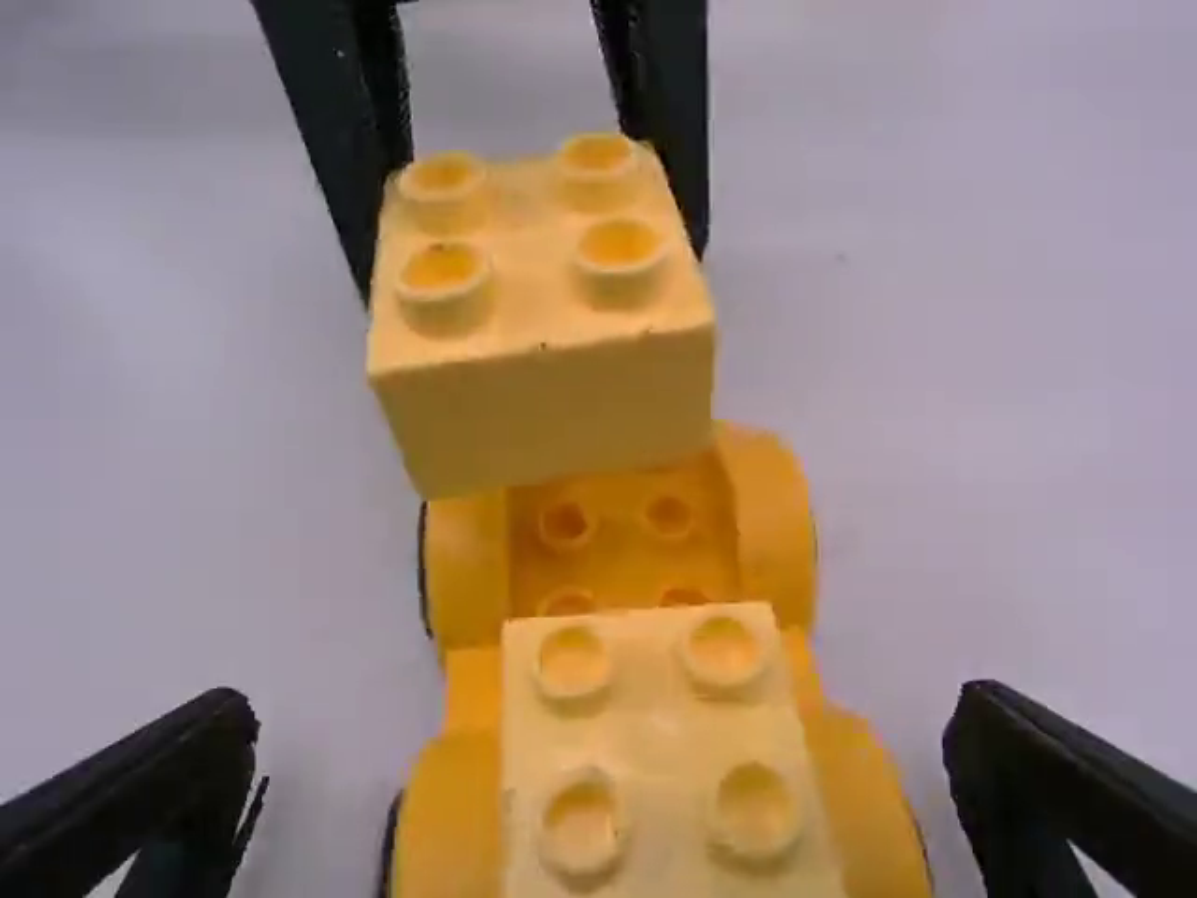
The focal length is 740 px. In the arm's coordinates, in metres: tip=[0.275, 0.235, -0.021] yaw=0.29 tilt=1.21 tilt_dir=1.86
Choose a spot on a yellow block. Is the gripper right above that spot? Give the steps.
Yellow block: at (543, 341)
Going straight down, the gripper lands at: (606, 726)
Error right in the picture ≈ -0.006 m
Error up in the picture ≈ 0.013 m
Picture right, in the arm's axes = (cos(yaw), sin(yaw)) = (cos(0.29), sin(0.29)) = (0.958, 0.286)
Picture up, in the arm's axes = (-sin(yaw), cos(yaw)) = (-0.286, 0.958)
Move = error right × picture right + error up × picture up = -0.006 × (0.958, 0.286) + 0.013 × (-0.286, 0.958) = (-0.009, 0.011) m
Goal = tip + move = (0.275, 0.235) + (-0.009, 0.011) = (0.266, 0.246) m
Distance to move = √((-0.009)² + 0.011²) = 0.014 m
Lined up (within 0.02 m)? 0.014 < 0.02, so yes
